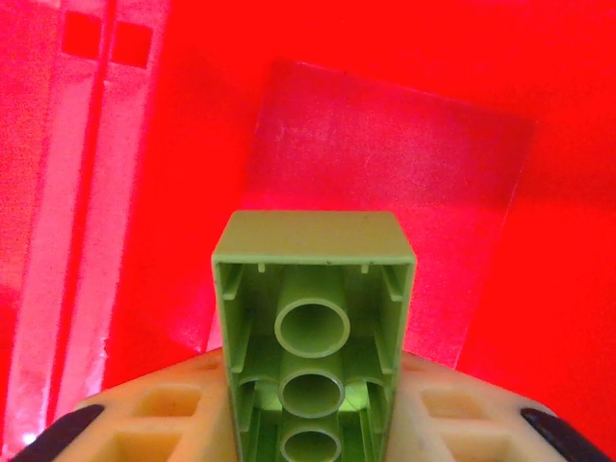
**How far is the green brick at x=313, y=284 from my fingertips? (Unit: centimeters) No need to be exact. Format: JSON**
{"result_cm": 4}

